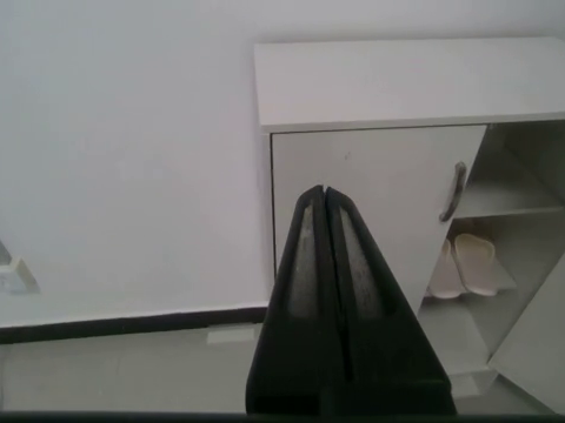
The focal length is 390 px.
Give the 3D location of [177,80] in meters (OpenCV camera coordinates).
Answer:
(-0.173, -0.216, 0.645)

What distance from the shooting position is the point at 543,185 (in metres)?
0.676

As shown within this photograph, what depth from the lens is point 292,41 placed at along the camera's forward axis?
0.619 meters

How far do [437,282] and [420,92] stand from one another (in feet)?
1.419

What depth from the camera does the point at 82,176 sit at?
748 millimetres

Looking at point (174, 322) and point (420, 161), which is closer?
point (420, 161)

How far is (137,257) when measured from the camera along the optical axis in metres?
0.901

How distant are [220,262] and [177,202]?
206mm

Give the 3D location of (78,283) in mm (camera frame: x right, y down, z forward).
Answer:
(-492, 175, 943)

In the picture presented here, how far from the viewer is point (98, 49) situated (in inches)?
23.83

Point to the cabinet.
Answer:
[434,82]

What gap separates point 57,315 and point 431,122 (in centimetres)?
102.5

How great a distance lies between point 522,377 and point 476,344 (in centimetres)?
11.7

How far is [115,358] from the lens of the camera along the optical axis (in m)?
1.029

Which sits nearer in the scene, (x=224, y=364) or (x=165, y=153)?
(x=165, y=153)

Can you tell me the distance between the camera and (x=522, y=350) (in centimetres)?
77.0

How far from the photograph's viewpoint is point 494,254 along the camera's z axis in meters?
0.827

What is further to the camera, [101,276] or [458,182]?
[101,276]
